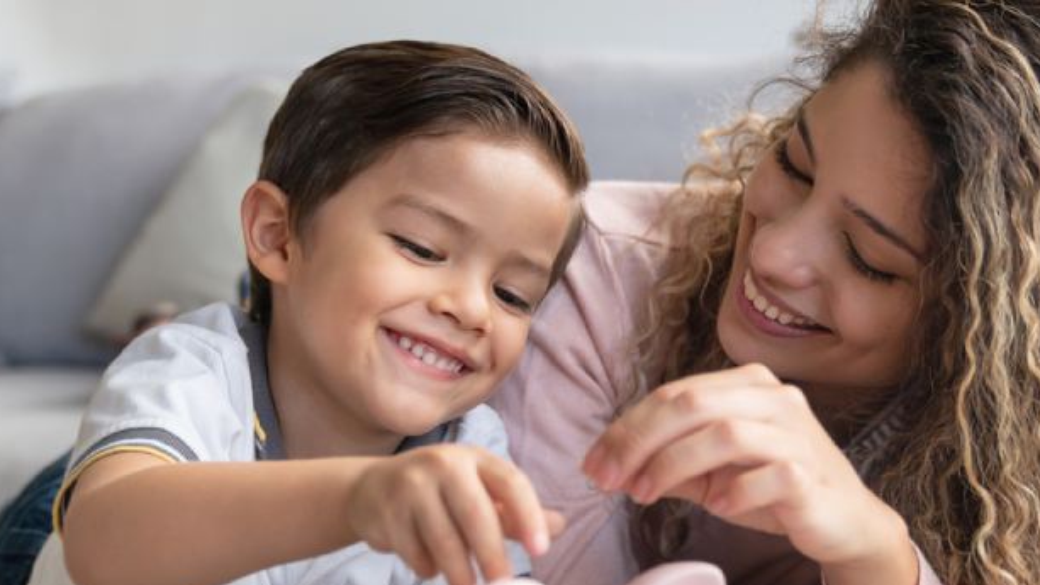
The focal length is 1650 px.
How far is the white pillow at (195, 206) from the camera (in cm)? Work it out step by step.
Opposite edges: (284, 86), (109, 343)
Actual size ≈ 44.4 cm
Apparent size = √((284 − 109)² + (343 − 86)²) = 311 px
Depth = focal length × actual size / apparent size = 1650 × 44.4 / 311 = 235.6 cm
